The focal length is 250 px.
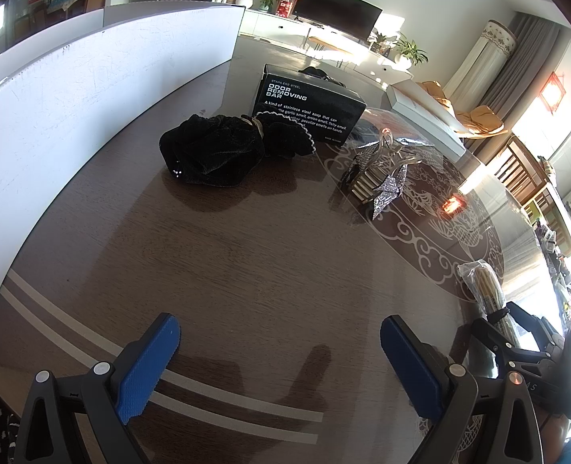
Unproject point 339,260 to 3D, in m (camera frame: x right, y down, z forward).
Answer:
(0.036, 0.019, 0.161)

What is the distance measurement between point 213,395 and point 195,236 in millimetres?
88

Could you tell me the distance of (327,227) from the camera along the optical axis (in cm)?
17.4

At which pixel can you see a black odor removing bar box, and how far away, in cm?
(308,106), 20.2 cm

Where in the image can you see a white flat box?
[424,118]

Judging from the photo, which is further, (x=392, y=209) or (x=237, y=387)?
(x=392, y=209)

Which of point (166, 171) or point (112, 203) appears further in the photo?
point (166, 171)

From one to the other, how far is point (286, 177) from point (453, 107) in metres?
2.920

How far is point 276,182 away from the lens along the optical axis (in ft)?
0.603

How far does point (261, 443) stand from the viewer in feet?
0.280

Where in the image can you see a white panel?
[64,102]

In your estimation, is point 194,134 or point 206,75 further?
point 206,75

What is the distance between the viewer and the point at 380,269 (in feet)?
0.555

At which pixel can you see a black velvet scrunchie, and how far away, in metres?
(212, 154), 0.144 metres

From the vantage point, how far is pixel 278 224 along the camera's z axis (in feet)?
0.531

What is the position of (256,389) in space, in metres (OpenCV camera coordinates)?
(-0.014, 0.076, 0.102)

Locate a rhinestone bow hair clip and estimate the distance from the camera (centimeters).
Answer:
(380,178), 18.9 centimeters

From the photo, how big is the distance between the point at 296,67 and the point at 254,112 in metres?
0.271

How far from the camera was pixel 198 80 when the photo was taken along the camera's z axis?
252mm

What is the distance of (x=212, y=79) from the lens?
0.262 meters

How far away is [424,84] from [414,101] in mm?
2055

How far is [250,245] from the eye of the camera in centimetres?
14.6
